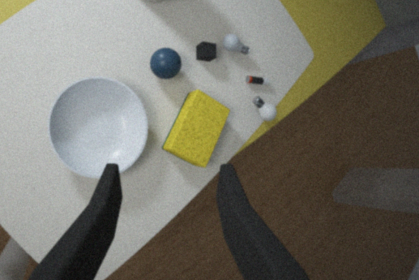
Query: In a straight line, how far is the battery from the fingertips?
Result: 385mm
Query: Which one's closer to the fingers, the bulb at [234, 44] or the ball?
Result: the ball
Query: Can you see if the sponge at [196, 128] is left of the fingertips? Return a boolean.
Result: false
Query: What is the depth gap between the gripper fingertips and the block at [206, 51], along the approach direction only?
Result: 321mm
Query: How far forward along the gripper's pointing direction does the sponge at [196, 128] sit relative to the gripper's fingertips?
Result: 240mm
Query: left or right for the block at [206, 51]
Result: right
